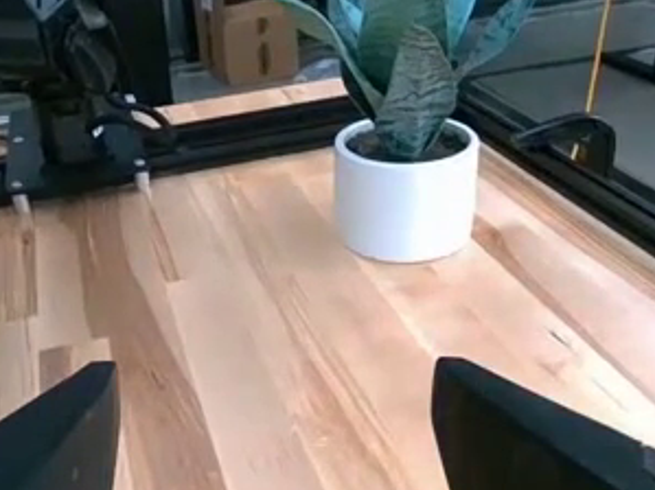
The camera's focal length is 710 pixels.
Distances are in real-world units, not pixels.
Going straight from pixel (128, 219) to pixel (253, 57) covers 2747 millimeters.
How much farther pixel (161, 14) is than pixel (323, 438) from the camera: 581 millimeters.
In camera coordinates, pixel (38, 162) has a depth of 606 millimeters.
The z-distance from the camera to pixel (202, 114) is 751 millimeters.
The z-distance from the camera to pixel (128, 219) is 560 millimeters.
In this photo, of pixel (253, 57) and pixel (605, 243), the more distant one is pixel (253, 57).
